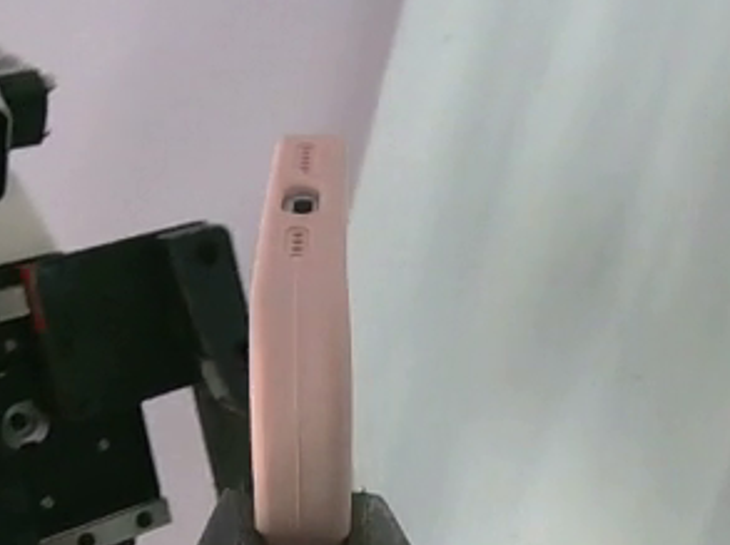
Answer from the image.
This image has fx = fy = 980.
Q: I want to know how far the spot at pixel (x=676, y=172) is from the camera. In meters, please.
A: 0.397 m
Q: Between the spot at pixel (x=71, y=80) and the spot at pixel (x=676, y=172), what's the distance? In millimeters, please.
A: 496 mm
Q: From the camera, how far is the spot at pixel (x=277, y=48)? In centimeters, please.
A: 78.1 cm
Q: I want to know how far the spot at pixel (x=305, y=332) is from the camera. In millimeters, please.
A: 118 mm
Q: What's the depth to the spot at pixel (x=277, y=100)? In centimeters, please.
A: 79.0 cm
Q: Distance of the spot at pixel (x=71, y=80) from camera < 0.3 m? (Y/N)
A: N
